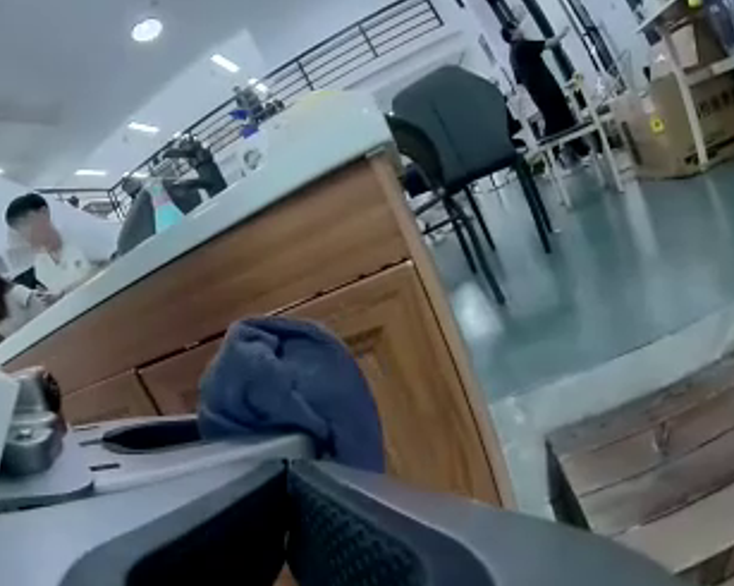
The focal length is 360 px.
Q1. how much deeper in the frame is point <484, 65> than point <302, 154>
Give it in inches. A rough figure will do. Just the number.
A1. 178

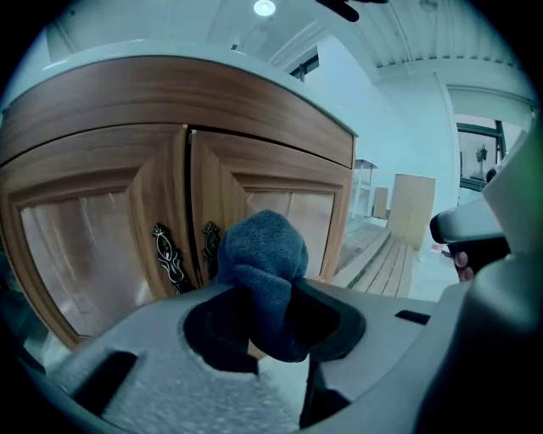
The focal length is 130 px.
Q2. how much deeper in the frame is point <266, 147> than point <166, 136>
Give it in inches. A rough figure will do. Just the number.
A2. 2

